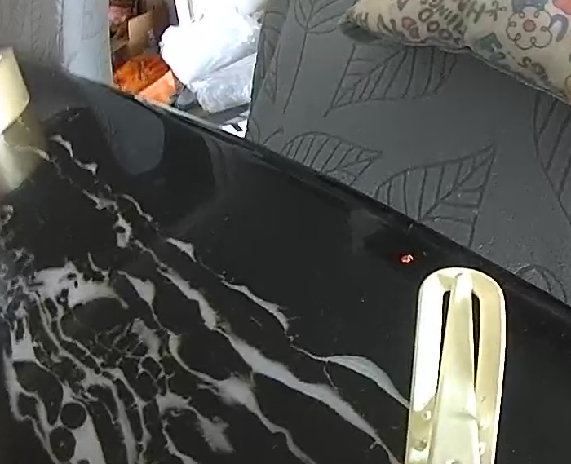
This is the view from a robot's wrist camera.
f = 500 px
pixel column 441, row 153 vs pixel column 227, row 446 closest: Pixel column 227, row 446
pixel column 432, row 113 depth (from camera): 33.5 centimeters
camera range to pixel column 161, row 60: 188.8 centimeters
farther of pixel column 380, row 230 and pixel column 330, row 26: Pixel column 330, row 26
